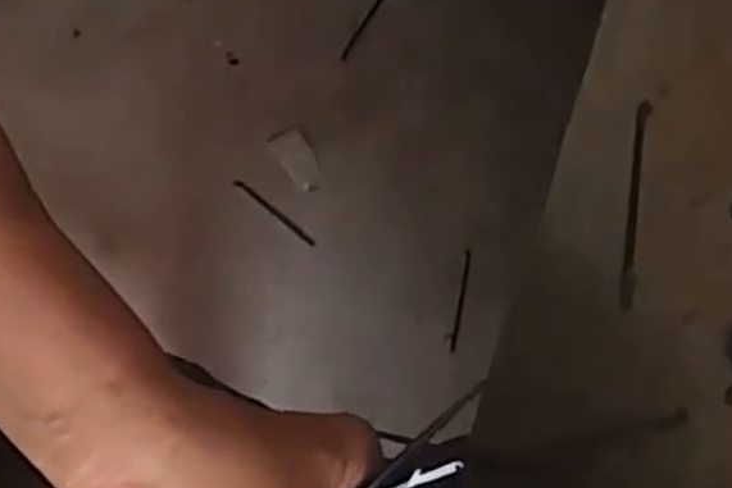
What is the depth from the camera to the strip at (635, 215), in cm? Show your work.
Edges: (644, 99), (624, 310)
Physical size across the view ≈ 11.3 cm
Size in the image = √((644 − 624)² + (310 − 99)²) = 212 px
Focal length ≈ 980 px
Depth = focal length × physical size / size in the image = 980 × 11.3 / 212 = 52.2 cm
